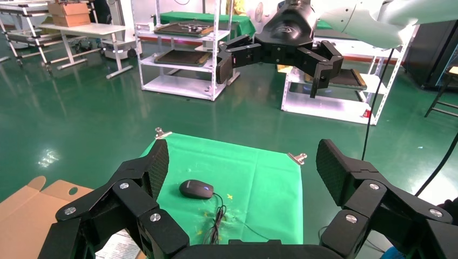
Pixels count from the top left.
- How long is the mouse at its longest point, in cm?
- It's 9.7 cm long.
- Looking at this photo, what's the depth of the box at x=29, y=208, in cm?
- 63.5 cm.
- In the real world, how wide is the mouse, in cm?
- Roughly 5.0 cm.
